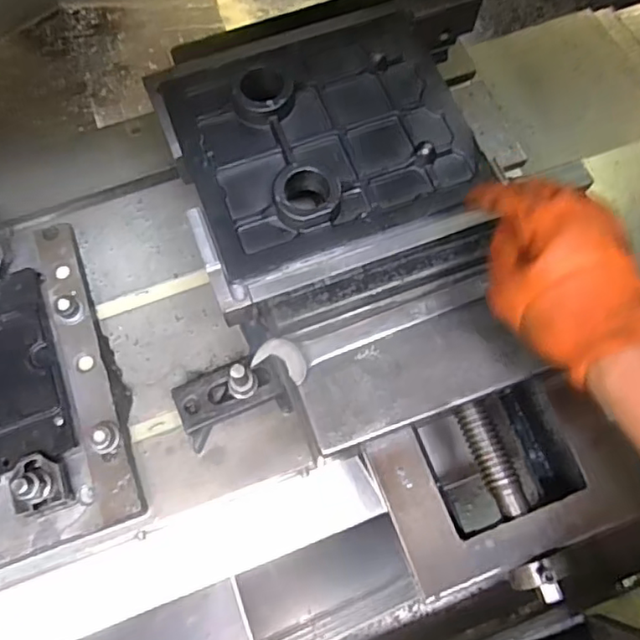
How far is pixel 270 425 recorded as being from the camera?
0.68 m

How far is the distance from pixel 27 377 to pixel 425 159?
0.47m

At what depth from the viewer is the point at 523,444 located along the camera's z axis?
0.61m

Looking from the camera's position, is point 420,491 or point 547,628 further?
point 547,628

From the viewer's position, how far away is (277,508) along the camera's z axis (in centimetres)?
76.4

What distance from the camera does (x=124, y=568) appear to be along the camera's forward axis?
2.396 feet

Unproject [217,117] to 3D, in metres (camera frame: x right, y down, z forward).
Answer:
(-0.093, -0.183, 0.543)

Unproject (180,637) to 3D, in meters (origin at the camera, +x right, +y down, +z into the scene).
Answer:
(-0.193, 0.439, 0.854)

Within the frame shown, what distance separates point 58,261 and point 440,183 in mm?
452

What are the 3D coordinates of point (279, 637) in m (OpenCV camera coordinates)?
(-0.055, 0.430, 0.839)

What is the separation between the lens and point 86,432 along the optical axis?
25.40 inches

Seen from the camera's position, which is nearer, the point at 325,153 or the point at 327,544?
the point at 325,153

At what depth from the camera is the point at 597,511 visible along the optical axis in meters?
0.54

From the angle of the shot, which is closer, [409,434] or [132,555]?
[409,434]

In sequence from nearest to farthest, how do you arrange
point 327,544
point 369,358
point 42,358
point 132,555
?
point 369,358, point 42,358, point 132,555, point 327,544

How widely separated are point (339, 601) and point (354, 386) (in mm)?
506

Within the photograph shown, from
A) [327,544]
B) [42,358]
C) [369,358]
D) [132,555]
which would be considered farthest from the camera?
[327,544]

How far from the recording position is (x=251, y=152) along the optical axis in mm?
537

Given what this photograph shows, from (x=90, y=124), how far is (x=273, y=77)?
27.86 inches

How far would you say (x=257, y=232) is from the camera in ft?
1.71

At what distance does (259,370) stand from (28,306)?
273mm

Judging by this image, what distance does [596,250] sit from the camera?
14.31 inches

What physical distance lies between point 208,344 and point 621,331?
0.47m
